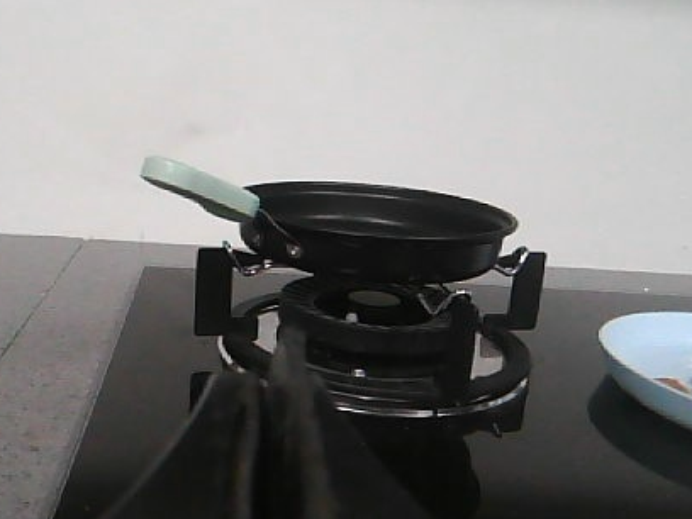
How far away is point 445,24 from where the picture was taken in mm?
714

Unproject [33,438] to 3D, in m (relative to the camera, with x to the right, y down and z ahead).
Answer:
(-0.139, 0.080, 0.363)

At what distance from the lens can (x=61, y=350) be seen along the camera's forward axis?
1.526ft

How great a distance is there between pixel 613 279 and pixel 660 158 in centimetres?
11.8

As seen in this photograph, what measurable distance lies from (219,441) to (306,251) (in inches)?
12.50

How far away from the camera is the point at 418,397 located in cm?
41.4

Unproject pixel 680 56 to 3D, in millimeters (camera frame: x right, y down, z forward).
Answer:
(288, -176, 750)

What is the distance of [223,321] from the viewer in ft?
1.503

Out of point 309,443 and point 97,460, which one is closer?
point 309,443

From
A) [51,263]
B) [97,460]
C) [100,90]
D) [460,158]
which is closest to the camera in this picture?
[97,460]

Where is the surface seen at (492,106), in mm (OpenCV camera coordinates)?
(128, -134, 740)

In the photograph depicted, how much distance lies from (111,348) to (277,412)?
1.249 ft

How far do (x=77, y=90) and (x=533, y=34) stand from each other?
39.2 cm

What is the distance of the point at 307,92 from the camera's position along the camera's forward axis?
2.348ft

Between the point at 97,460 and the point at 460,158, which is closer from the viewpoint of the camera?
the point at 97,460

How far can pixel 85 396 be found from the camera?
412 millimetres

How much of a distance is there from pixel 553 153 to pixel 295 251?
410 millimetres

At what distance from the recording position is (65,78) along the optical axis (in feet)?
2.245

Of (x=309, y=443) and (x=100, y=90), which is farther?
(x=100, y=90)

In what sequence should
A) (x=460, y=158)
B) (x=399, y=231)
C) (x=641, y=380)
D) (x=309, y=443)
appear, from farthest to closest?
1. (x=460, y=158)
2. (x=399, y=231)
3. (x=641, y=380)
4. (x=309, y=443)

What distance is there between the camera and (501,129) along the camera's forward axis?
2.452 ft

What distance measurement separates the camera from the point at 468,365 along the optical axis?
0.419 m

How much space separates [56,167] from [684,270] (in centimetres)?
58.1
